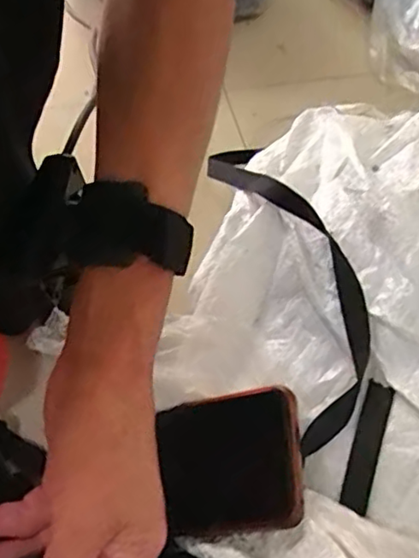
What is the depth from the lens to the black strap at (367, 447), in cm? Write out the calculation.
Edge pixels: (381, 384), (351, 510)
Actual size across the line of sight: about 6.9 cm
Size in pixels = sqrt((381 - 351)^2 + (510 - 384)^2) = 130 px
Focal length: about 620 px
Depth = focal length * actual size / size in pixels = 620 * 6.9 / 130 = 32.9 cm
